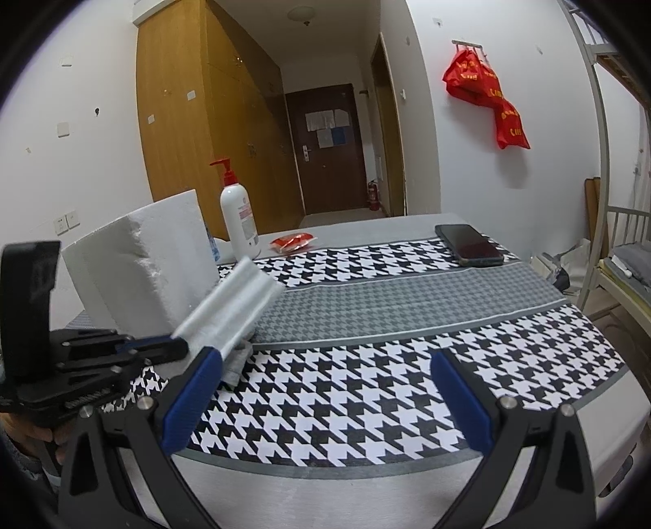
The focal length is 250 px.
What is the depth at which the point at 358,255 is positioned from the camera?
39.1 cm

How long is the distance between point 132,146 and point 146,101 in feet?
1.108

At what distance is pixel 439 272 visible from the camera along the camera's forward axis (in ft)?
0.996

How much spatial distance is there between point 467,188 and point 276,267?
3.988ft

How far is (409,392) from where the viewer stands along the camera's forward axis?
0.529 feet

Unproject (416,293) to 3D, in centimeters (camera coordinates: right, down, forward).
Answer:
(10.4, 1.8, 27.3)

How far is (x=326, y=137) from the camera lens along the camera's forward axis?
10.837 feet

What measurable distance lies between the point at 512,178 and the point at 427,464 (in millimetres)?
1556

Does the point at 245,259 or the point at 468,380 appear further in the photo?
the point at 245,259

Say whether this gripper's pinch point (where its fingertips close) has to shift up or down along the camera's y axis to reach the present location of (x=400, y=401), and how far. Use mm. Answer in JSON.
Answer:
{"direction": "down", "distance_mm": 52}

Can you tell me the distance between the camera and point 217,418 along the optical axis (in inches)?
6.30

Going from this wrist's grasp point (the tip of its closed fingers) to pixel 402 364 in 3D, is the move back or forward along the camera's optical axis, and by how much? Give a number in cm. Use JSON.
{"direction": "forward", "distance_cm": 5.7}

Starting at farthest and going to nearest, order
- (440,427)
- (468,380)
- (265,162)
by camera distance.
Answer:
(265,162)
(440,427)
(468,380)

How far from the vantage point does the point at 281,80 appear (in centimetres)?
282.7

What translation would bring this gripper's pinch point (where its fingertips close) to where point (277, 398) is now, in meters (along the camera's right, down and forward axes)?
(-0.039, 0.058, 0.045)

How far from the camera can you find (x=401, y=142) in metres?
1.729

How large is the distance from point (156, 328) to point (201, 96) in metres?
1.504

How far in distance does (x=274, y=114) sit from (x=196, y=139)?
5.726ft

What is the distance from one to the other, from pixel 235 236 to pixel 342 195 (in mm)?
3527

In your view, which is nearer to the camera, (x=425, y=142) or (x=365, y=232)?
(x=365, y=232)

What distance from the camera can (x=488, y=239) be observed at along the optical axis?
0.371m

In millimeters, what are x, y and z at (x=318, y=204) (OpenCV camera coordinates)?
(-122, -1133, 3803)

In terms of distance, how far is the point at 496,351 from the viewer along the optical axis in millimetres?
172

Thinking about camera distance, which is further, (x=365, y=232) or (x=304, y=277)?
(x=365, y=232)

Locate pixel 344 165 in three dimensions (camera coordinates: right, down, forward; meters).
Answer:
(0.275, -1.689, 3.489)

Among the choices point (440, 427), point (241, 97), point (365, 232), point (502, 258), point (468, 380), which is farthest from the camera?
point (241, 97)

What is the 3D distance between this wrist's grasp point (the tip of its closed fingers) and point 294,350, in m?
0.103
